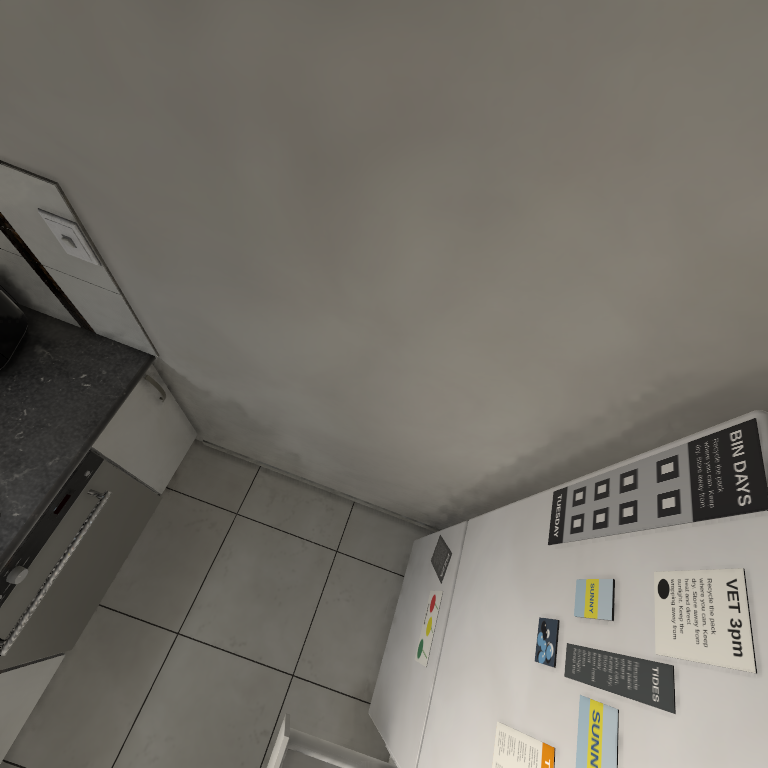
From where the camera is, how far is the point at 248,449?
186.0 cm

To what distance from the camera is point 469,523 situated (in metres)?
1.312

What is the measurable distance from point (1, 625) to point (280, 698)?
103.9cm

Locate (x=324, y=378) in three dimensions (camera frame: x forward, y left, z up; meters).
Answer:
(1.015, 0.150, 0.014)

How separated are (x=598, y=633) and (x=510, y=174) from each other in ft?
2.175

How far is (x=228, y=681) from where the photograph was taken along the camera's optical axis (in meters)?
1.621

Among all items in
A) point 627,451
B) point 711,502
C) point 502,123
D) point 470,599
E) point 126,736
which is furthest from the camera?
point 126,736

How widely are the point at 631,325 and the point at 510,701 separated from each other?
716mm

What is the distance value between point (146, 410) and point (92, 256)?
663 millimetres

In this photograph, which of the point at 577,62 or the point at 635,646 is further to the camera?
the point at 635,646

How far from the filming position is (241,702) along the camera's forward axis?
63.00 inches

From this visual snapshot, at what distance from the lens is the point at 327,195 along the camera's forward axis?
55.1 cm

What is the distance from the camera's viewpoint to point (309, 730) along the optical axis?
5.259 ft

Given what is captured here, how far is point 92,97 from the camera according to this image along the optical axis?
0.536m

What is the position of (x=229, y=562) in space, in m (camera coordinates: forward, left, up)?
(1.807, 0.696, -0.804)

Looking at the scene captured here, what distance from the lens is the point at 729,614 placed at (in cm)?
44.0

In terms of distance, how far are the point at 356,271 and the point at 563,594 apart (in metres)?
0.678

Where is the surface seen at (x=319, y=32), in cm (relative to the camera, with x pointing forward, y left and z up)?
(39.4, 6.3, 34.5)

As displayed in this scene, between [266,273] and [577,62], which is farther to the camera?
[266,273]

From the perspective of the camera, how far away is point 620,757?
503 millimetres

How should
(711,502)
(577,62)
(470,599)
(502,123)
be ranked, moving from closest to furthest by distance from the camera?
(577,62) < (502,123) < (711,502) < (470,599)

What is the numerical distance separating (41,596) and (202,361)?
0.756m

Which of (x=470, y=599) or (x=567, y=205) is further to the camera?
(x=470, y=599)
